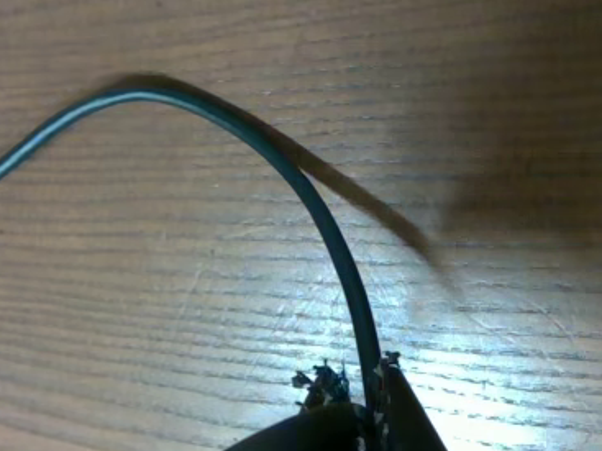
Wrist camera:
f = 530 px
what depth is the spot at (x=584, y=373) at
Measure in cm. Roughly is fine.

12 centimetres

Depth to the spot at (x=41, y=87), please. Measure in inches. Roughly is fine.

6 inches

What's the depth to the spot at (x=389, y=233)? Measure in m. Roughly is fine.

0.13 metres

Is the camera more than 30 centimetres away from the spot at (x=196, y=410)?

no

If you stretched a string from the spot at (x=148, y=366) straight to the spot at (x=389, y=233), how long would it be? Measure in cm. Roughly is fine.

9 centimetres

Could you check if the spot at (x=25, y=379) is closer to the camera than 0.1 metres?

no

